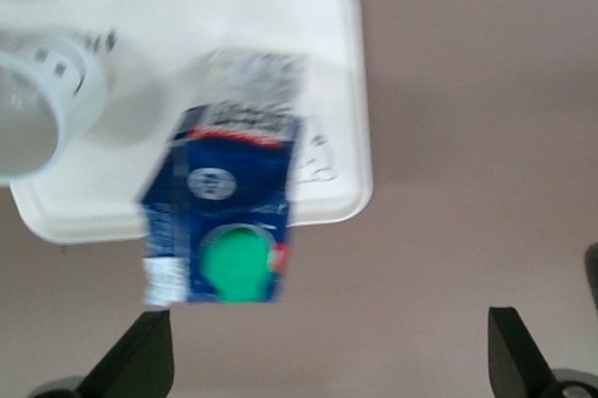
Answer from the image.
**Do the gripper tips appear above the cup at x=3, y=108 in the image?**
no

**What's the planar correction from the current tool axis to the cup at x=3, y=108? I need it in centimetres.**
left by 27.2 centimetres; up by 4.0 centimetres

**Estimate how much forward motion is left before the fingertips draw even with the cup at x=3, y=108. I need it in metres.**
0.264 metres

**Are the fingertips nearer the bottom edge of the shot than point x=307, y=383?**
no

